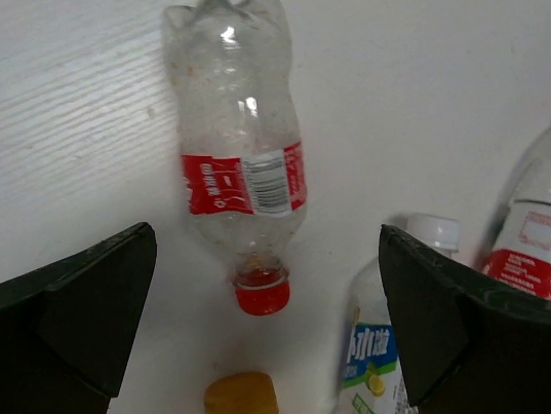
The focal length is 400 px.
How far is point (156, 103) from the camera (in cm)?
21.8
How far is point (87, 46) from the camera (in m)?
0.206
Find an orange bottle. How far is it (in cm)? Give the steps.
Pixel: (240, 401)
Edges: (204, 401), (276, 401)
Span in pixels = 276 - 204 = 72 px
Physical span ~ 3.9 cm
Depth = focal length * physical span / span in pixels = 400 * 3.9 / 72 = 21.7 cm
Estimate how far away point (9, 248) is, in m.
0.202
